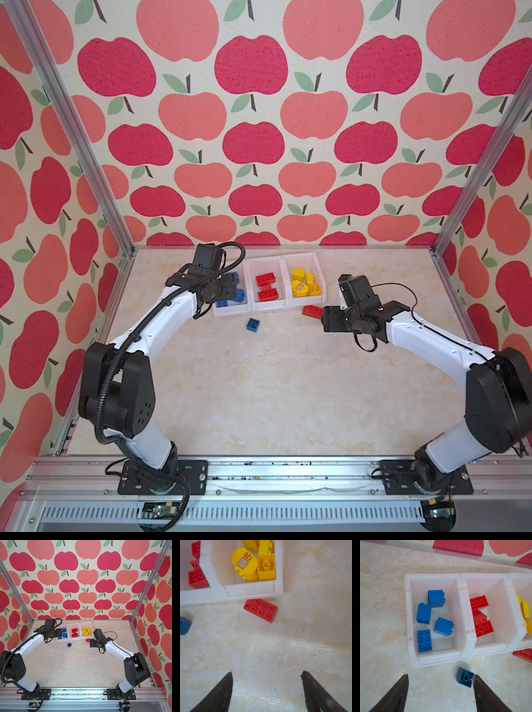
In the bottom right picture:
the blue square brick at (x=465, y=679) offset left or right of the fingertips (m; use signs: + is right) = 0.058
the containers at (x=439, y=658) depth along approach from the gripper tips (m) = 0.091
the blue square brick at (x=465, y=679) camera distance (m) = 0.228
